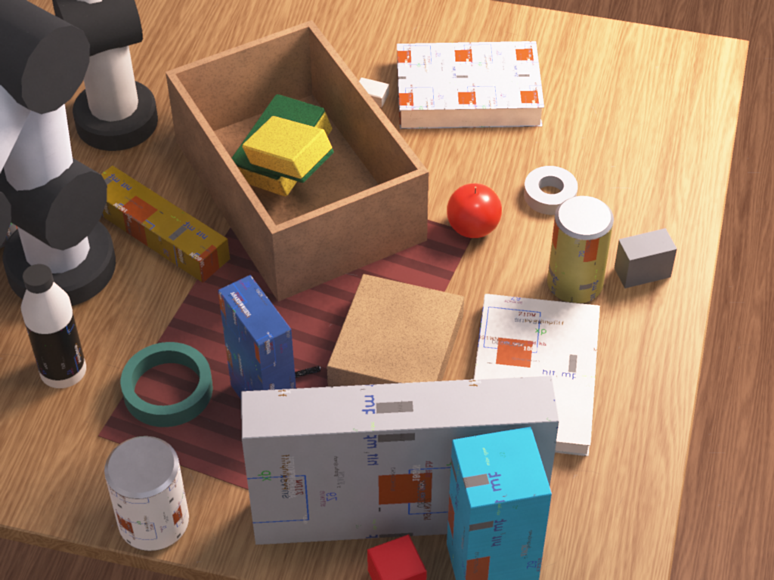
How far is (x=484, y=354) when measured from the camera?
1.76 meters

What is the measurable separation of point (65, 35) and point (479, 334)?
1.853ft

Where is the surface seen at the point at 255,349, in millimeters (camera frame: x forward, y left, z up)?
(1602, 135, -61)

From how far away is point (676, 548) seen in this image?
105.11 inches

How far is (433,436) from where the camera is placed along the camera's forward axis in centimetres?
149.6

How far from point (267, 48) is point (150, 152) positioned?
201 millimetres

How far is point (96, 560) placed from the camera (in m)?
2.66

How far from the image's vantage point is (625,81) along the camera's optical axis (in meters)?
2.08

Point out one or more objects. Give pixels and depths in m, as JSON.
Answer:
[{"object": "book", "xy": [545, 351], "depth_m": 1.764}]

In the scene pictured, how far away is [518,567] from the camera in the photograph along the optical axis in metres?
1.54

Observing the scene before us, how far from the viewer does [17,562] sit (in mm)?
2656

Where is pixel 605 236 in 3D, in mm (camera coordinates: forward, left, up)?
(1752, -245, 60)

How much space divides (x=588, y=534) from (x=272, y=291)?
18.71 inches

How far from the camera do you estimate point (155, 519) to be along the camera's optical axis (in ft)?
5.18

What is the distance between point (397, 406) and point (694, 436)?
1.43 meters

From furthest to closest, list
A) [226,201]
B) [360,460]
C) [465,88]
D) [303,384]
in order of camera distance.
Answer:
[465,88] > [226,201] > [303,384] > [360,460]

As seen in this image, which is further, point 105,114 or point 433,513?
point 105,114

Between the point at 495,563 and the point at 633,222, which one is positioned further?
the point at 633,222
